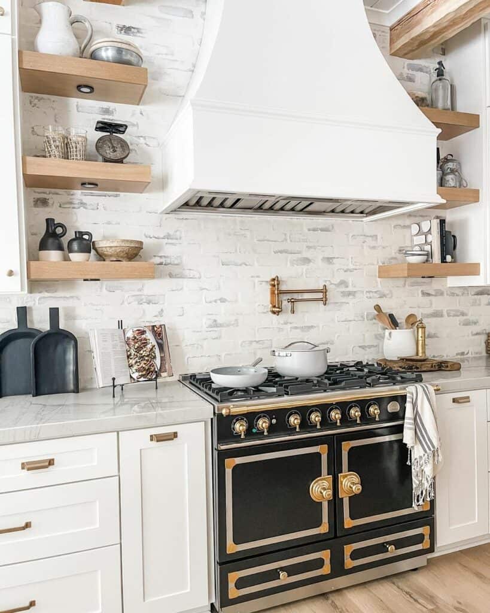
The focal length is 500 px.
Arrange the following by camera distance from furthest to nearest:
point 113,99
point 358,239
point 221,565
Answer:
point 358,239, point 113,99, point 221,565

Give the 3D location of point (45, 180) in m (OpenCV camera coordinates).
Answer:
(-0.87, -0.55, 2.19)

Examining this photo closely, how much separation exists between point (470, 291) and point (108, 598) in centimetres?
272

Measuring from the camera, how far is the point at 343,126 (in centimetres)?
227

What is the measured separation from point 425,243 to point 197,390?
1651mm

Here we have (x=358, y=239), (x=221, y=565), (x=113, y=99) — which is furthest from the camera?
(x=358, y=239)

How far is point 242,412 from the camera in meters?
2.02

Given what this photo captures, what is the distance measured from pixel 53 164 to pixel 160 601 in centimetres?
182

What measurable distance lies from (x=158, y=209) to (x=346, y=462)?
59.2 inches

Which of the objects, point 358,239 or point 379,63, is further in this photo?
point 358,239

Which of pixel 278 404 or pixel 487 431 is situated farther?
pixel 487 431

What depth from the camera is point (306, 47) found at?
221 centimetres

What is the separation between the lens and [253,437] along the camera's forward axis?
2.04 metres

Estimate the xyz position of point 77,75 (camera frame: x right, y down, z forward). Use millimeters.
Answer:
(-706, -975, 2121)

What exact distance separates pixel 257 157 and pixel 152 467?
1.33 meters

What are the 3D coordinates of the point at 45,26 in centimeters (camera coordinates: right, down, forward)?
(-86, -120, 217)

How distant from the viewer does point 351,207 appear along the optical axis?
2.64 metres

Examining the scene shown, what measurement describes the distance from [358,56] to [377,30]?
0.91m

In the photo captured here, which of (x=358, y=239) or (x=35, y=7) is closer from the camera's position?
(x=35, y=7)

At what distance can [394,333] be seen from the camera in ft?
9.30

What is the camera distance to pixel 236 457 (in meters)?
2.02

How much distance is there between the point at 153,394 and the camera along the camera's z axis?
7.37 ft

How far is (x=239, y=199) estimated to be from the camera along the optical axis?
237 centimetres
